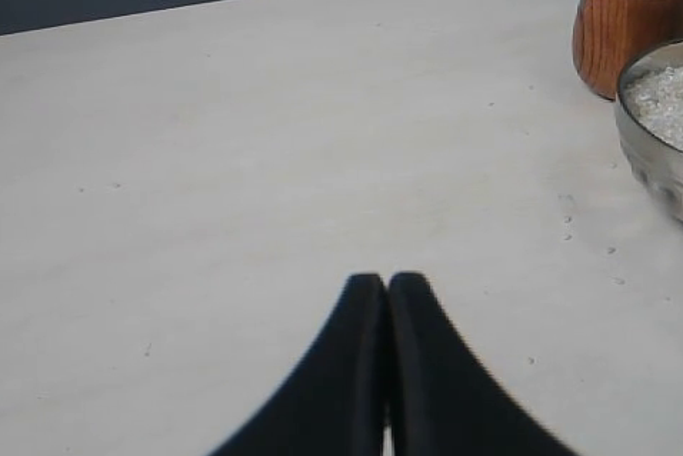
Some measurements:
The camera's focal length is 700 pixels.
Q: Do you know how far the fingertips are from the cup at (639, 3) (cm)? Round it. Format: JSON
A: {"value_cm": 36}
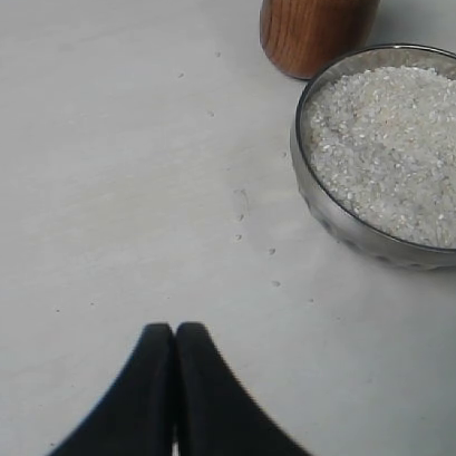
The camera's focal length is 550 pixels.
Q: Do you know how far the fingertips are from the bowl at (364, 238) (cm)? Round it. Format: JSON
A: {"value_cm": 19}
